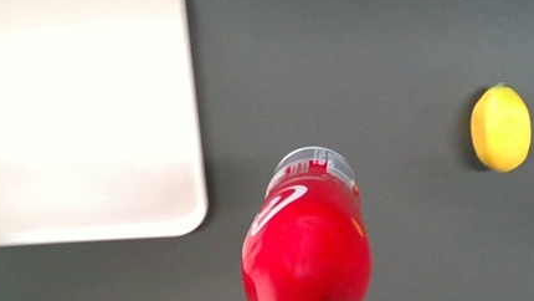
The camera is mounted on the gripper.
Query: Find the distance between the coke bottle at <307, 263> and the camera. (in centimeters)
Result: The coke bottle at <307, 263> sits about 15.0 centimeters away.
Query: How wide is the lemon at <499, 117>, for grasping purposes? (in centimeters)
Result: I'd put it at 5.5 centimeters.
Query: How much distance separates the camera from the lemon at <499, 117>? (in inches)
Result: Somewhere near 17.8 inches.
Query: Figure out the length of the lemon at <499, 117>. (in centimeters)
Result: Maybe 8.6 centimeters.
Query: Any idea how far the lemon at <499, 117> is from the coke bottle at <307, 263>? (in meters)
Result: roughly 0.358 meters
